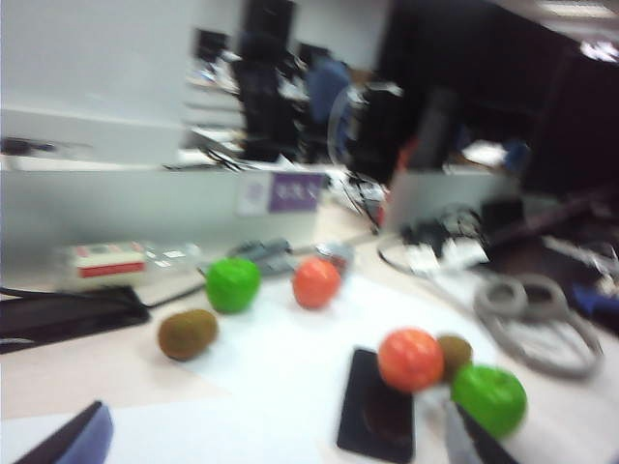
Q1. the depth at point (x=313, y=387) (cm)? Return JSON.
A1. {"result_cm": 51.9}

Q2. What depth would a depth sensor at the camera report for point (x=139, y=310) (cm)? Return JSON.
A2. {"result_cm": 59.1}

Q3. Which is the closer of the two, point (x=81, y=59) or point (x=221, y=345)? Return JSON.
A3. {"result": "point (x=221, y=345)"}

